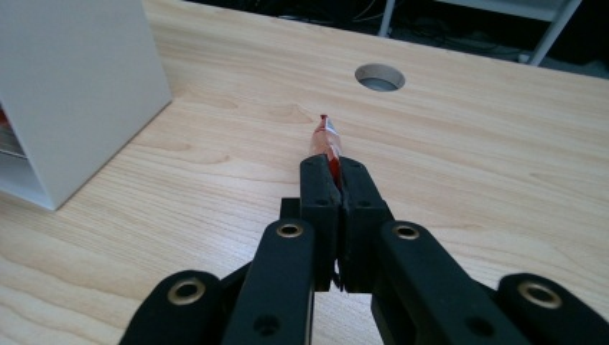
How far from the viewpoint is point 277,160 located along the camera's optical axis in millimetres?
233

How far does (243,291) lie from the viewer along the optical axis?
5.6 cm

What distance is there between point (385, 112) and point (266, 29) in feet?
0.617

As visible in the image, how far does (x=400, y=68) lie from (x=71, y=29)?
0.913 feet

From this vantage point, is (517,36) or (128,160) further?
(517,36)

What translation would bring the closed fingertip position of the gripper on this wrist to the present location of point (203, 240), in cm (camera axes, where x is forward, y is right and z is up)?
(7.6, -6.9, -3.2)

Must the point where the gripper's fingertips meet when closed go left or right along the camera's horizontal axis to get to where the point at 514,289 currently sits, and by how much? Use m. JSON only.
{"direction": "right", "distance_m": 0.031}

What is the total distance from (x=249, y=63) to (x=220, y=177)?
0.150 metres

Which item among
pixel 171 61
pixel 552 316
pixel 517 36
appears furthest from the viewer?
pixel 517 36

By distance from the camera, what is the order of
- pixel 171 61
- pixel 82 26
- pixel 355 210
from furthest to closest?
pixel 171 61 → pixel 82 26 → pixel 355 210

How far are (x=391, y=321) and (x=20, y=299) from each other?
0.194 metres

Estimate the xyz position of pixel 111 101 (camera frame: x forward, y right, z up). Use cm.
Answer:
(21.1, -13.1, 4.9)

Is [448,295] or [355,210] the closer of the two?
[448,295]

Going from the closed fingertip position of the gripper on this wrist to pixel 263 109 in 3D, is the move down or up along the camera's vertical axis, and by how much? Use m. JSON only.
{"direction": "up", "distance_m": 0.063}

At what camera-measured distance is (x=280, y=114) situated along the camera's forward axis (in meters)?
0.268

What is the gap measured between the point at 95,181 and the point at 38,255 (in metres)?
0.055

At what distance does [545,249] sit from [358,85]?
0.646 ft

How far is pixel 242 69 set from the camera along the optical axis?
31.0 centimetres

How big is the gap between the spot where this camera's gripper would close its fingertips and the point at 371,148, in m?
0.143

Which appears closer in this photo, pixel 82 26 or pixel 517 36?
pixel 82 26

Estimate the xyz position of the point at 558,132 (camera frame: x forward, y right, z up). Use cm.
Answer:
(26.8, 22.1, 3.5)

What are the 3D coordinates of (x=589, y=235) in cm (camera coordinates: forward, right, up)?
(20.1, 18.6, -4.0)

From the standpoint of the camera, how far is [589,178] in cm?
23.3

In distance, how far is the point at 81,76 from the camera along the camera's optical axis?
0.610 feet

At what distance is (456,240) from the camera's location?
0.195 meters

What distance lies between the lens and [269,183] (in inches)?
8.62

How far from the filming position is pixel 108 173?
21.9cm
